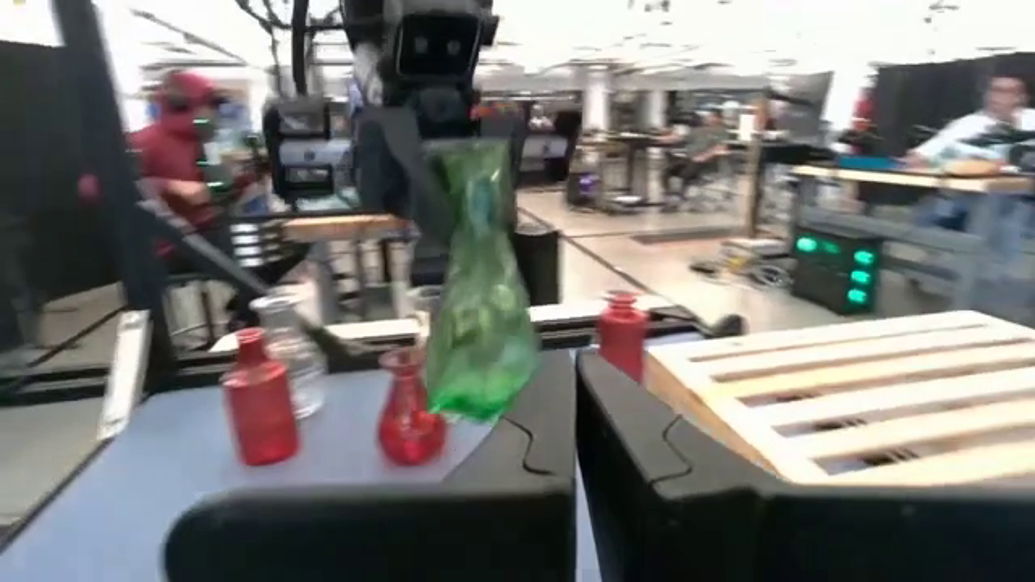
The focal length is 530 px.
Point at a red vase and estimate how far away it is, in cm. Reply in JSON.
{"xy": [411, 429], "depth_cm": 49.0}
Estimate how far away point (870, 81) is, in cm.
355.8
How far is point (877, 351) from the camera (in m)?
0.313
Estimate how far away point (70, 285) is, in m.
3.495
